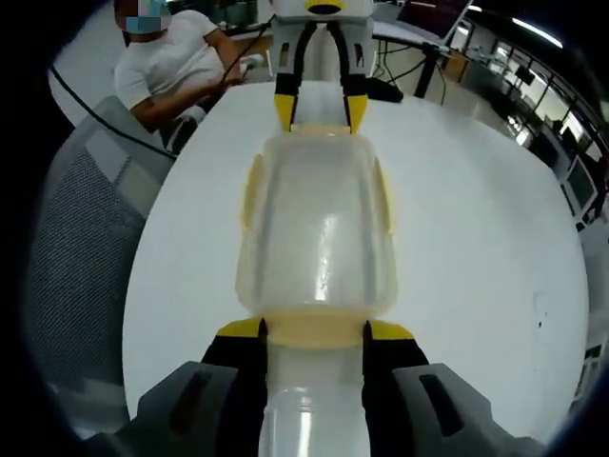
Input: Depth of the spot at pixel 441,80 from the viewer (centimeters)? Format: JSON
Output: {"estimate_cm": 115.3}
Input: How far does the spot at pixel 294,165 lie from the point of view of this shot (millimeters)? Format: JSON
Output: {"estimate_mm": 193}
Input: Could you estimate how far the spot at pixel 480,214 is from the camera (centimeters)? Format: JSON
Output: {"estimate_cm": 20.7}
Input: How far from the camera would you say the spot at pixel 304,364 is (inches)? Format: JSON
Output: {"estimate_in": 5.6}
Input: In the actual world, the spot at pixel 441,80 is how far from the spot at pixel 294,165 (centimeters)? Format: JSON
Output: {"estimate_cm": 199.9}
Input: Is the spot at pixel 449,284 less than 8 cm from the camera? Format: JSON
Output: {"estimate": false}
